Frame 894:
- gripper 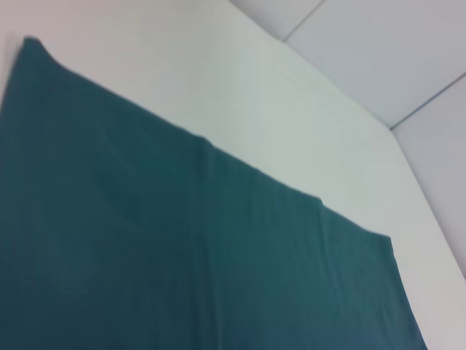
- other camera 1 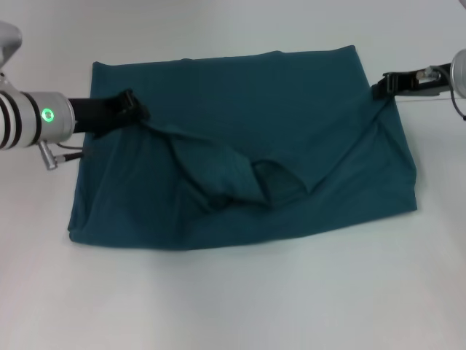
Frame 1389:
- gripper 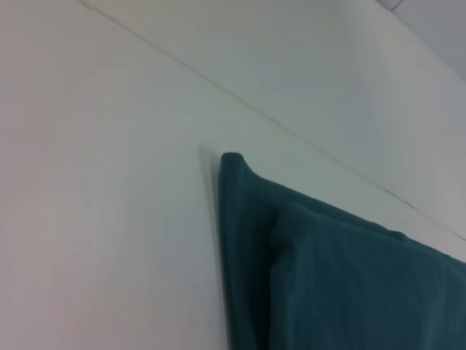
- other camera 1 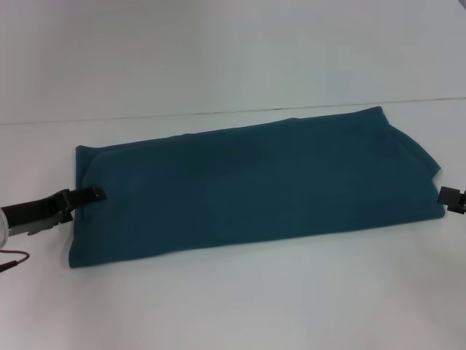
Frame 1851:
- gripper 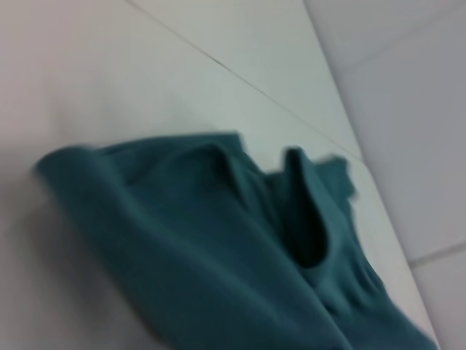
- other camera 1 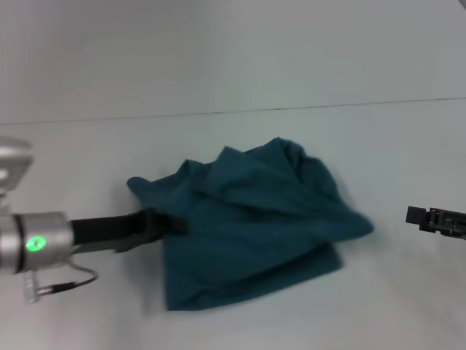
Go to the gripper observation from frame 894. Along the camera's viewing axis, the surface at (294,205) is 0.523 meters out.
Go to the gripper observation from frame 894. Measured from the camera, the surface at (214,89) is 0.558 meters away.
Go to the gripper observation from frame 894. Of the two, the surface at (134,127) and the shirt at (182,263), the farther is the surface at (134,127).
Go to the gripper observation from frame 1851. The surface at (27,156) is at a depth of 0.208 meters.
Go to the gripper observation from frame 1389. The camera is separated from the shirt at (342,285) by 0.246 meters.
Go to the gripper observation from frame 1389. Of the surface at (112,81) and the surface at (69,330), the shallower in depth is the surface at (69,330).
